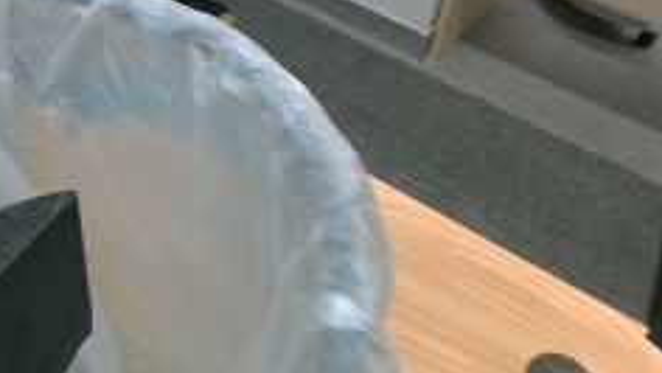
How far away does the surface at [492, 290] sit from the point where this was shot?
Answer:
464 mm
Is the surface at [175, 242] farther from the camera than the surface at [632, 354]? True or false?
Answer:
false
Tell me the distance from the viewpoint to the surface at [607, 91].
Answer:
1672 mm
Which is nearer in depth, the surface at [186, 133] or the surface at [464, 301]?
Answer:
the surface at [186, 133]
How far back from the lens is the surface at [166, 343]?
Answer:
316 mm
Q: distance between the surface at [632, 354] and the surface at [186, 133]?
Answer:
376 mm
